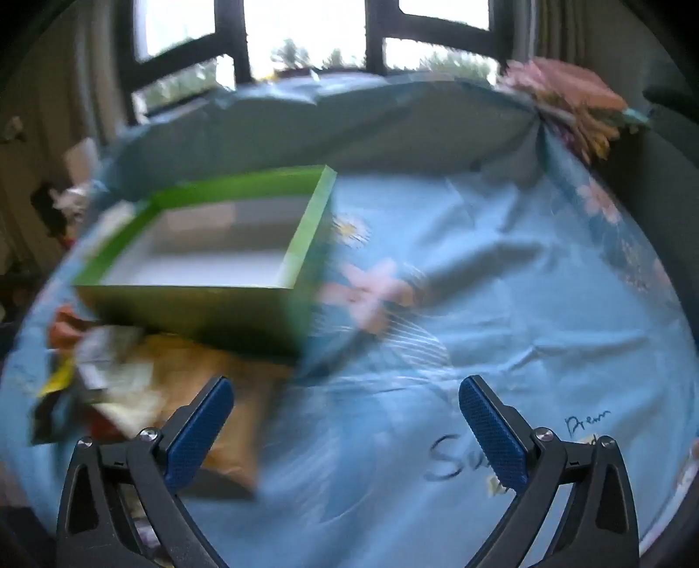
Query: Quick check: how far is the spot at (225, 451) from the spot at (499, 103) (cm)?
Result: 71.7 centimetres
Query: Quick check: how far is the spot at (489, 96) from the spot at (157, 293) (cm)?
Result: 67.7 centimetres
Query: Quick check: how far is the spot at (444, 282) from the spot at (164, 219) (cm)?
Result: 37.6 centimetres
Query: Looking at this photo, what's the depth of the spot at (157, 293) (cm)?
Result: 14.9 centimetres
